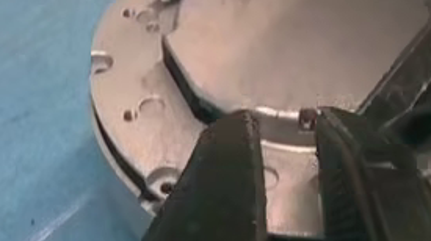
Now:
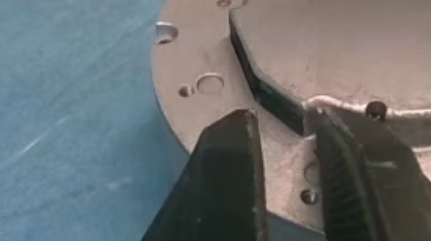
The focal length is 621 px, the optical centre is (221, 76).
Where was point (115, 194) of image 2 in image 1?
[47, 118]
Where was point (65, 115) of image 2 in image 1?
[10, 59]
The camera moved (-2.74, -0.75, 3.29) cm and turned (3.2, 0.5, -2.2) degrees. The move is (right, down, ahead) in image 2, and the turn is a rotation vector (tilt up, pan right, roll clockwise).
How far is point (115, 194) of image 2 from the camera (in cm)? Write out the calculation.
In image 1: (47, 118)
Lens distortion: small
Without the rotation = (47, 118) rotated by (-3.2, -0.5, 2.2) degrees = (38, 146)
Shift in x = 38 - 115 = -77 px
Pixels from centre = 38 - 221 = -183 px
Depth = (focal length × move right - pixels from centre × move ahead) / shift = (621 × (-2.74) - (-183) × 3.29) / (-77) = (-1701.54 - (-602.07)) / (-77) = -1099.47 / (-77) = 14.3 cm
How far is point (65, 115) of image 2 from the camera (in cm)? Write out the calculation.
In image 1: (10, 59)
Lens distortion: small
Without the rotation = (10, 59) rotated by (-3.2, -0.5, 2.2) degrees = (4, 85)
Shift in x = 4 - 65 = -61 px
Pixels from centre = 4 - 221 = -217 px
Depth = (focal length × move right - pixels from centre × move ahead) / shift = (621 × (-2.74) - (-217) × 3.29) / (-61) = (-1701.54 - (-713.93)) / (-61) = -987.61 / (-61) = 16.2 cm
